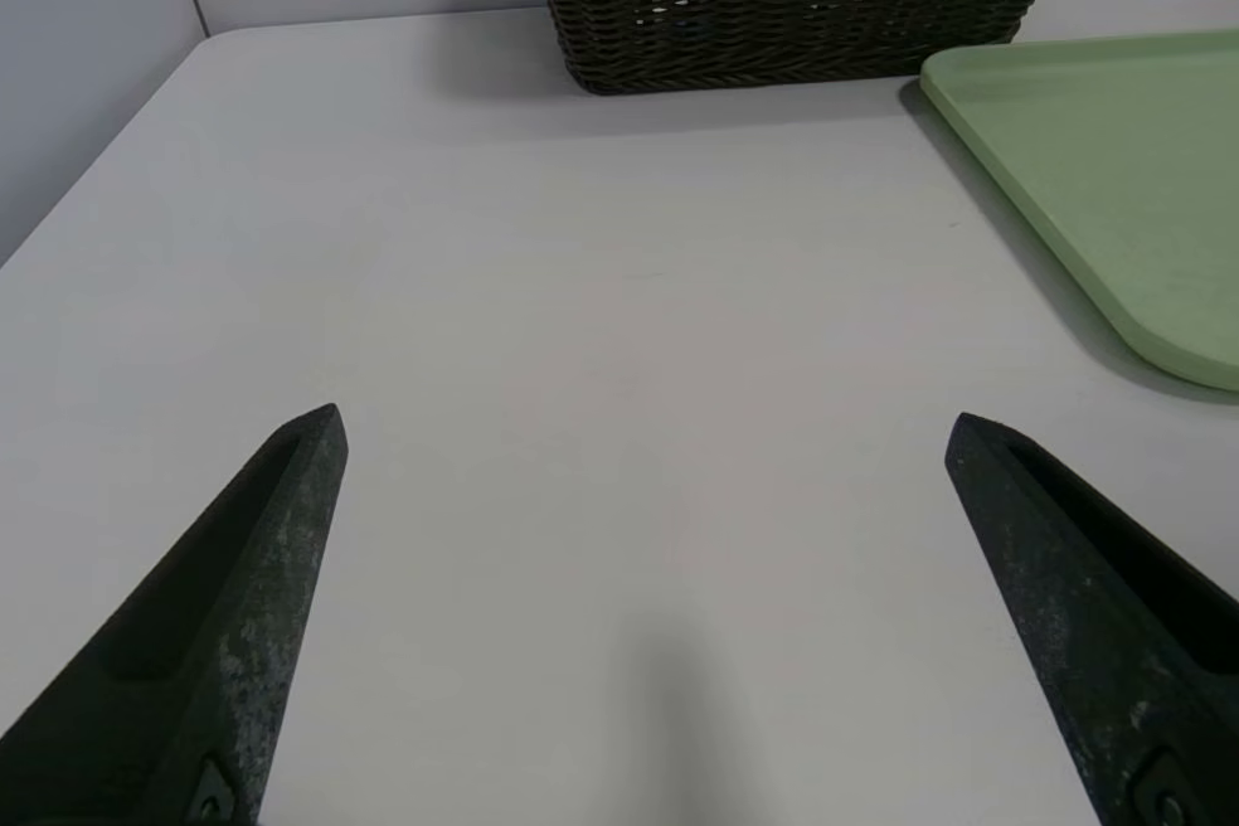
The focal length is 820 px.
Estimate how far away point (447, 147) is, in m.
0.400
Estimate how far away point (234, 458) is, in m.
0.252
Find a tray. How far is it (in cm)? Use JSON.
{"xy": [1182, 149], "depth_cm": 35.1}
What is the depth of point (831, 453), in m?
0.238
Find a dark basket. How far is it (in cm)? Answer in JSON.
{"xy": [646, 45], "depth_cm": 40.7}
